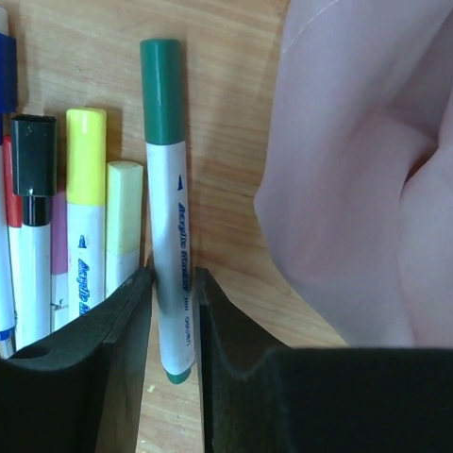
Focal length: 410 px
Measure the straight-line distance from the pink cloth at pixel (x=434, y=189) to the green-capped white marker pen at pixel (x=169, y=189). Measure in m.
0.075 metres
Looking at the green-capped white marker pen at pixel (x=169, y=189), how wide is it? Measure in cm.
1.3 centimetres
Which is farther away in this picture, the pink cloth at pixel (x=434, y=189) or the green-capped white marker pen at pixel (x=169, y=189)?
the green-capped white marker pen
